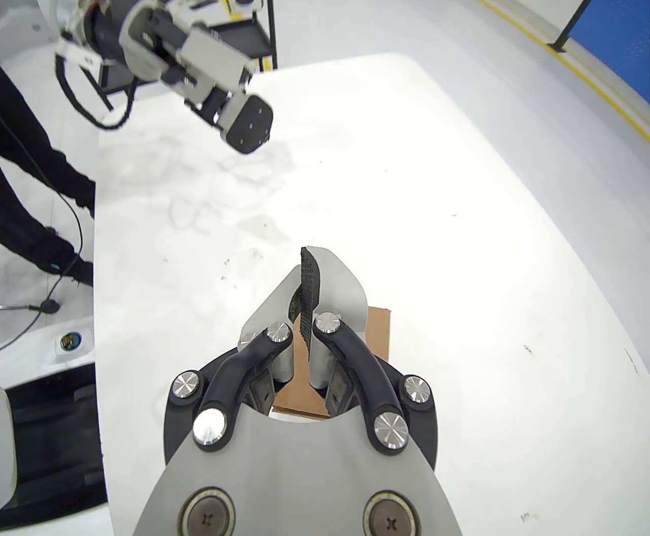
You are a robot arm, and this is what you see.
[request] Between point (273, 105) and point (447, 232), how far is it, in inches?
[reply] 13.4 in.
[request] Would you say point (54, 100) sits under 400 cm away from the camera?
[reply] Yep.
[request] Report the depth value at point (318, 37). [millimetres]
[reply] 1633 mm.
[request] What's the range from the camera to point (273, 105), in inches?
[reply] 15.9 in.
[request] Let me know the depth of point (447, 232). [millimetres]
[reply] 306 mm.
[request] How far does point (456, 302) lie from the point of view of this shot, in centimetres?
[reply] 27.2 cm.
